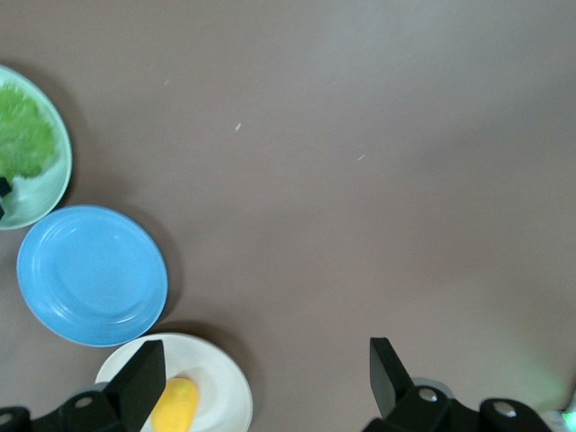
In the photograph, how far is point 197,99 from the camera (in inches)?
16.70

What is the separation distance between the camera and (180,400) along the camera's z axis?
1.533 feet

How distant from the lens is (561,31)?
1.315 feet

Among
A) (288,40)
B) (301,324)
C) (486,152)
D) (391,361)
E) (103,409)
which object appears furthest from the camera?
(301,324)

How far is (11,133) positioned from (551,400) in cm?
81.6

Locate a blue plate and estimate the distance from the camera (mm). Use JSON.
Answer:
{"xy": [91, 274], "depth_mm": 470}

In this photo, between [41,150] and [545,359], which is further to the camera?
[545,359]

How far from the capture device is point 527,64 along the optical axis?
1.344 ft

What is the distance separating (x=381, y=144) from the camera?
434 mm

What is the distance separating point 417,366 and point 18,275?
55.5 centimetres

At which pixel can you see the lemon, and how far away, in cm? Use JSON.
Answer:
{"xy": [173, 406], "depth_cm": 46.1}

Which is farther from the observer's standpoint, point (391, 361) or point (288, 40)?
point (288, 40)

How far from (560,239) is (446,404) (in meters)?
0.478

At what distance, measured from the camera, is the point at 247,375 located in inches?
20.20

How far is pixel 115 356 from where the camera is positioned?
47.7 centimetres

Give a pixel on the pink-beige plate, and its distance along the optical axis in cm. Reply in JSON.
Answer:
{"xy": [226, 396], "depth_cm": 50.5}

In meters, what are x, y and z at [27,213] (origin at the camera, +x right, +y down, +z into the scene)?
(-0.332, -0.005, 0.435)

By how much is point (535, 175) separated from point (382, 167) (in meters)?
0.196

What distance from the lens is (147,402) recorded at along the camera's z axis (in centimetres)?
13.0

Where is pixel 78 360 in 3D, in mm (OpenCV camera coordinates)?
(-312, 211, 509)
